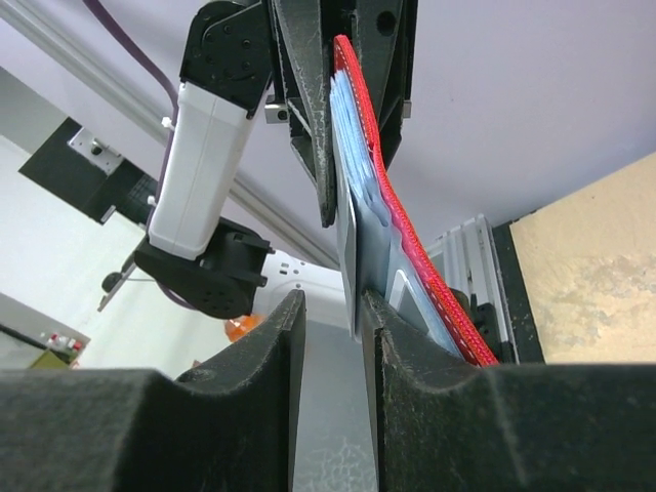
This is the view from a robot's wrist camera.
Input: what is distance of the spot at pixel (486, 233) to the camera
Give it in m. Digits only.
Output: 0.702
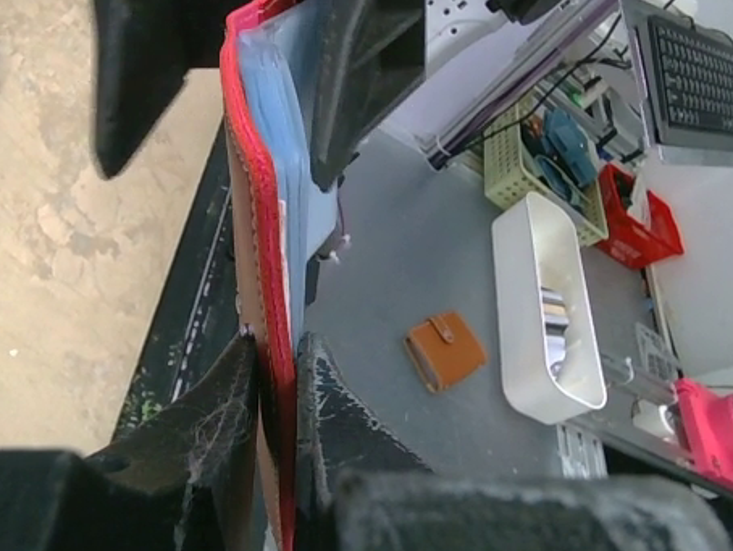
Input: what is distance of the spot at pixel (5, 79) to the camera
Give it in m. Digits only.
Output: 0.596
